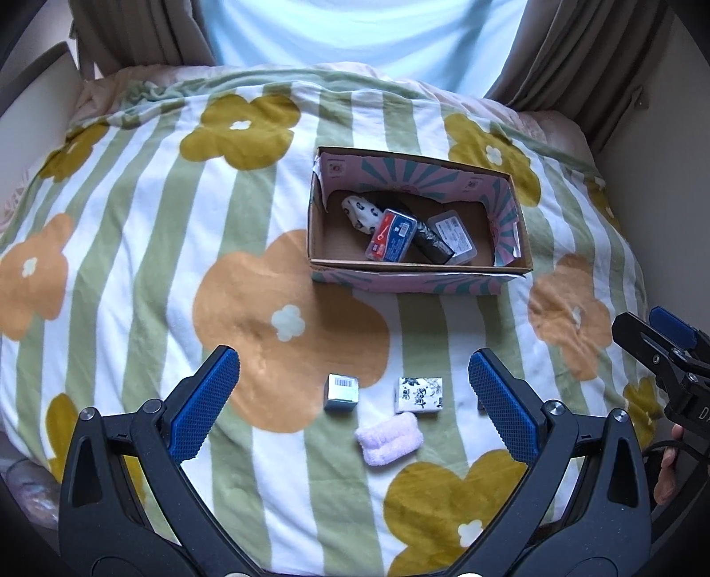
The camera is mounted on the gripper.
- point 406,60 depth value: 0.715 metres.
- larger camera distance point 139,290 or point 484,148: Point 484,148.
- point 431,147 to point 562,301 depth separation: 0.094 metres.
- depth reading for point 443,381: 0.377 metres.
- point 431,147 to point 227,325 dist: 0.538 metres.
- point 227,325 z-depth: 0.362 metres.
